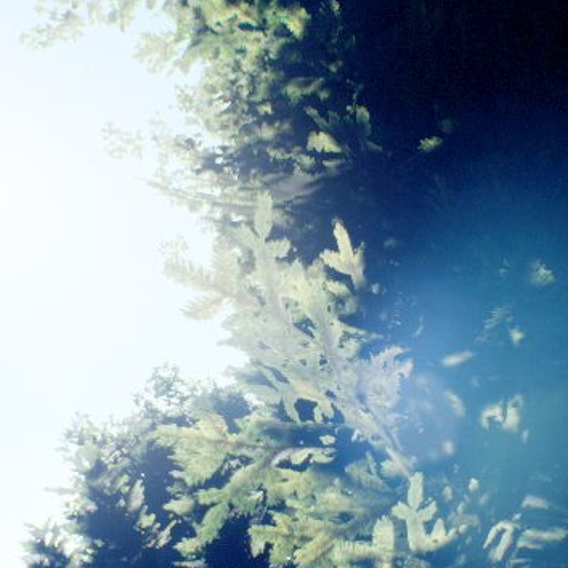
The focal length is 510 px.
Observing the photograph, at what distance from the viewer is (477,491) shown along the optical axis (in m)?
3.89

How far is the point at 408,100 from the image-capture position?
21.8 feet

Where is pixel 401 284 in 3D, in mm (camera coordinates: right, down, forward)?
(1512, 49, 6540)

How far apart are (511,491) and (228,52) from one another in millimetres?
6681

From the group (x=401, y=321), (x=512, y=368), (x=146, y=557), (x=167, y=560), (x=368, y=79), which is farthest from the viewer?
(x=167, y=560)

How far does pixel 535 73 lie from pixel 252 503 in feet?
20.3

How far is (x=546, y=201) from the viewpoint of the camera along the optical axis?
5506 millimetres

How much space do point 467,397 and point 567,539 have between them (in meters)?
3.74

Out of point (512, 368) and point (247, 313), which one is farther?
point (512, 368)

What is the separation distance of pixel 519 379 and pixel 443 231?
2045 millimetres

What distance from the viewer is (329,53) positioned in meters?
6.15

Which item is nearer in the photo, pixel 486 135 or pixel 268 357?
pixel 268 357

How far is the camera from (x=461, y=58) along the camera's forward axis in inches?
225

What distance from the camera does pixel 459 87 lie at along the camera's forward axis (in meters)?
6.57

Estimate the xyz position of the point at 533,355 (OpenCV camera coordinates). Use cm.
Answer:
(249, 72, 491)

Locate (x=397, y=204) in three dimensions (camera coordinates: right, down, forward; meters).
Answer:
(1.35, -0.89, 6.23)

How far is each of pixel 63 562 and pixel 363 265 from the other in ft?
78.6

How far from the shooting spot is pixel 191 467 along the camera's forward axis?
563 centimetres

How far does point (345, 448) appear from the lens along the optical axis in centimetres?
582

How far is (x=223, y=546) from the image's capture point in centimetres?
1750

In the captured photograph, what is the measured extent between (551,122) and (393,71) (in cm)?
221

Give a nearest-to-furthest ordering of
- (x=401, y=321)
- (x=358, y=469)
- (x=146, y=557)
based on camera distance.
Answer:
(x=401, y=321) < (x=358, y=469) < (x=146, y=557)
